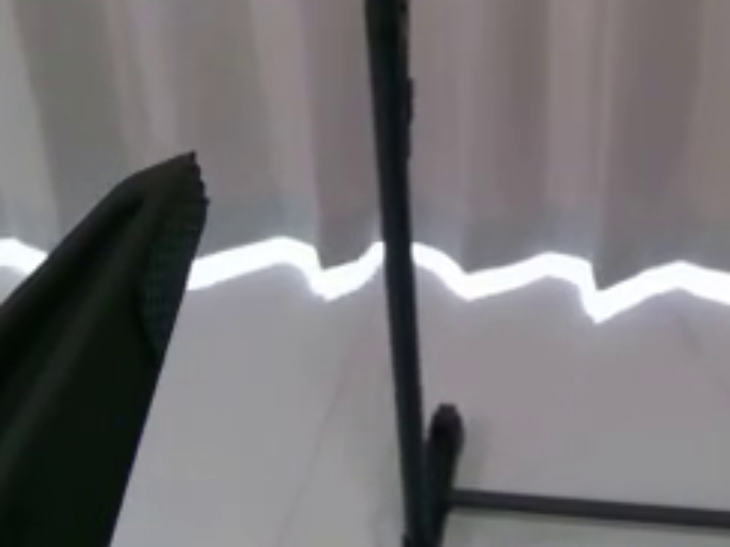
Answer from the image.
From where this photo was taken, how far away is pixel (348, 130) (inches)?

Approximately 50.7 inches.

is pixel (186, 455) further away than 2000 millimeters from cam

no

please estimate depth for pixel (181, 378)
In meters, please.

Close to 1.205 meters.

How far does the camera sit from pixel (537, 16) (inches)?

It's roughly 46.2 inches from the lens.

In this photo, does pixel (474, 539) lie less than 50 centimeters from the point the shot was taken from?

no

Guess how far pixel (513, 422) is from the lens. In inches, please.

It's about 44.6 inches away.

